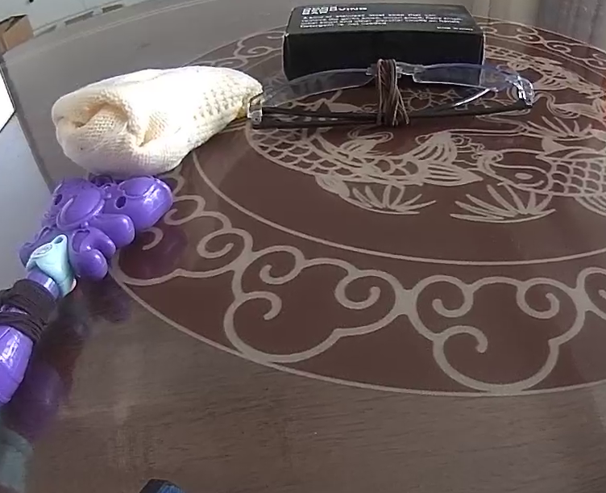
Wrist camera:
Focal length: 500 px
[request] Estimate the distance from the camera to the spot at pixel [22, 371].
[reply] I'd estimate 140 millimeters.
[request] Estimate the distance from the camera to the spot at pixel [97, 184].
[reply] I'd estimate 188 millimeters.
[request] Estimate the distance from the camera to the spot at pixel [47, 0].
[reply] I'd estimate 2378 millimeters.
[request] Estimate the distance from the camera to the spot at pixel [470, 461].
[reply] I'd estimate 111 millimeters.
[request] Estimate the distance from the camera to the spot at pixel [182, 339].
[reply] I'd estimate 151 millimeters.
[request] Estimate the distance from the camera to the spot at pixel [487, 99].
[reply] I'd estimate 246 millimeters.
